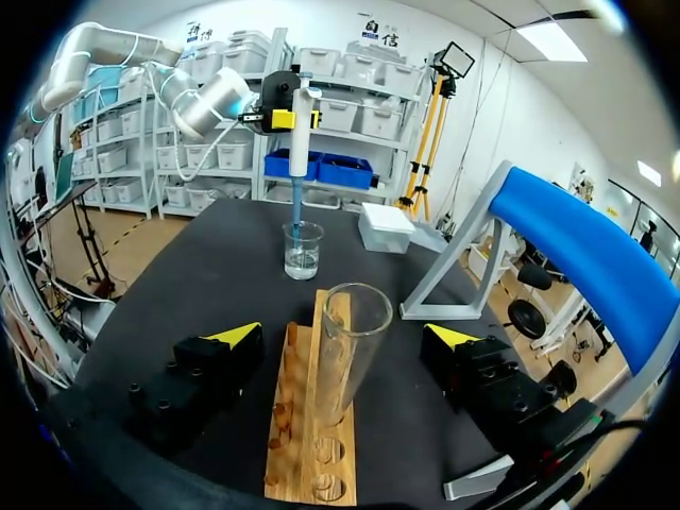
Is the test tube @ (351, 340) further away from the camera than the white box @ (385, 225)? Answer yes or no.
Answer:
No.
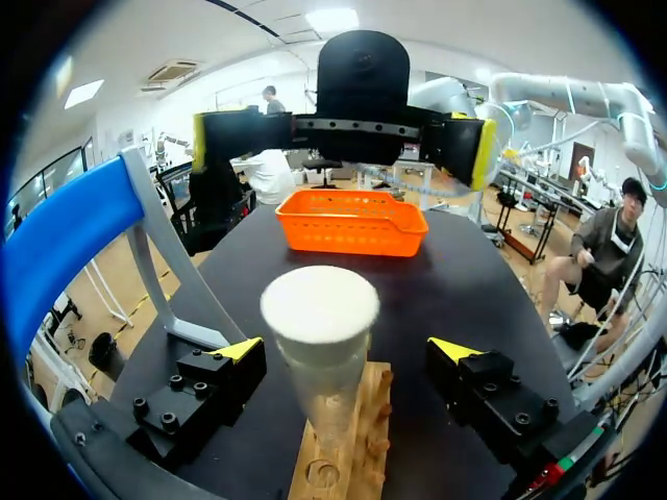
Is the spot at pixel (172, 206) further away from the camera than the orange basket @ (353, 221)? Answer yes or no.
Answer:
Yes.
